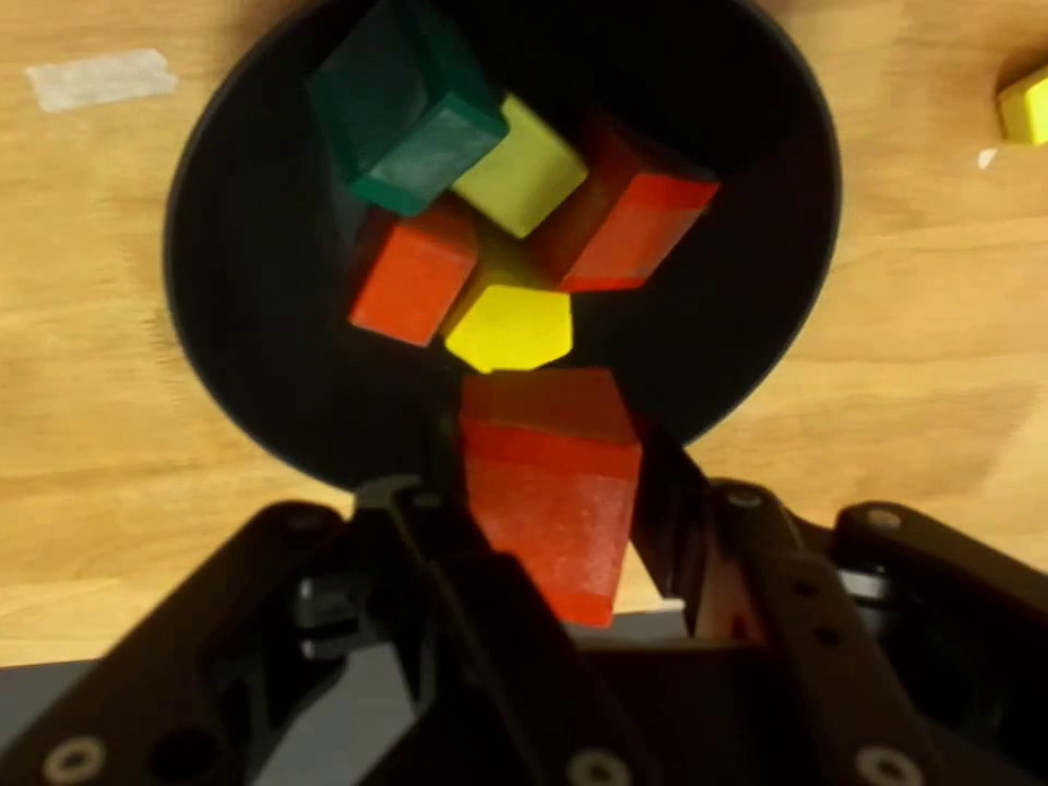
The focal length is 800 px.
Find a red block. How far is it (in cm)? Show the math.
Location: (607, 236)
Opposite edges: (576, 290), (658, 145)
Size in the image = sqrt((658 - 576)^2 + (290 - 145)^2) = 167 px
True size: about 4.6 cm
Depth = focal length * true size / size in the image = 800 * 4.6 / 167 = 22.0 cm
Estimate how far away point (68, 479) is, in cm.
34.5
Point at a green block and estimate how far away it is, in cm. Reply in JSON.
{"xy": [404, 102], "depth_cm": 19.4}
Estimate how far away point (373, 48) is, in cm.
20.8
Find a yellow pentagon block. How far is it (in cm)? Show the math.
Location: (505, 331)
Opposite edges: (464, 290), (572, 332)
Size in the image = sqrt((572 - 464)^2 + (332 - 290)^2) = 116 px
True size: about 3.6 cm
Depth = focal length * true size / size in the image = 800 * 3.6 / 116 = 24.8 cm
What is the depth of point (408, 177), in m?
0.205
